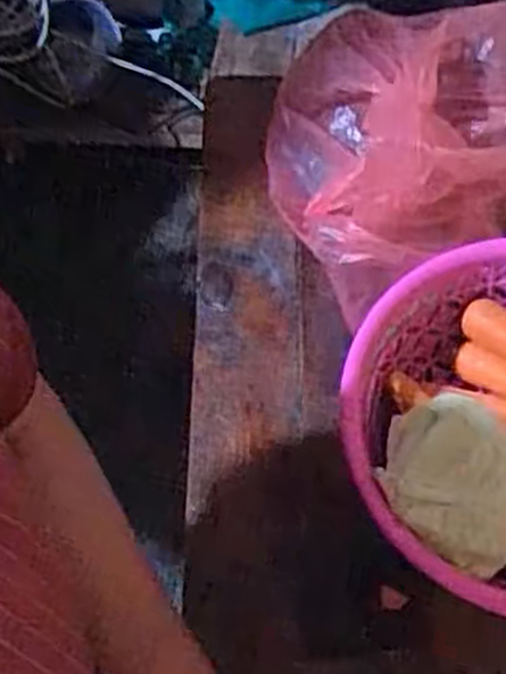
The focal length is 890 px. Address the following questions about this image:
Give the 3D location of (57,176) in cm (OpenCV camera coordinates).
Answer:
(-39.1, -31.9, 180.5)

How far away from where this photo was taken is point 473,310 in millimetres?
651

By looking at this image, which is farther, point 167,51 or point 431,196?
point 167,51

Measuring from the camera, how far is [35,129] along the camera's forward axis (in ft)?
5.78

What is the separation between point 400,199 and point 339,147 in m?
0.14

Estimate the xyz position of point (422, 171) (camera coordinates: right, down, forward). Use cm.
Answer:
(11.4, -11.1, 60.4)

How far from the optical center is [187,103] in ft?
5.49

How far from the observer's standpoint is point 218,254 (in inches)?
30.28

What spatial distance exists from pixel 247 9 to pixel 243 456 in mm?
1226

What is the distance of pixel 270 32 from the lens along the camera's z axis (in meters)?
1.66

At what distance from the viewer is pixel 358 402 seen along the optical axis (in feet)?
1.93

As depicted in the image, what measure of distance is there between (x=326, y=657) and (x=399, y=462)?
0.482 feet

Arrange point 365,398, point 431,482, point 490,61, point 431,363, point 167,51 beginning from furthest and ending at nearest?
point 167,51 > point 490,61 > point 431,363 > point 365,398 > point 431,482

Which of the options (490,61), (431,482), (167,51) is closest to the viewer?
(431,482)

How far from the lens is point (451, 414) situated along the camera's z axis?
1.837ft

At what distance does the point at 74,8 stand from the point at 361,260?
3.825ft

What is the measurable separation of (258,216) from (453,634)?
375mm

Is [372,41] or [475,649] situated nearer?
[475,649]

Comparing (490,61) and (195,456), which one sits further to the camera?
(490,61)

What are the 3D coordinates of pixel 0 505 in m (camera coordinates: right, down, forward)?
(-0.131, 0.088, 0.459)

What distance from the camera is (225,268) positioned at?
76.2cm

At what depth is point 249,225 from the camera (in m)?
0.77

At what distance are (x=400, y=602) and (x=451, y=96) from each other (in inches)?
15.86
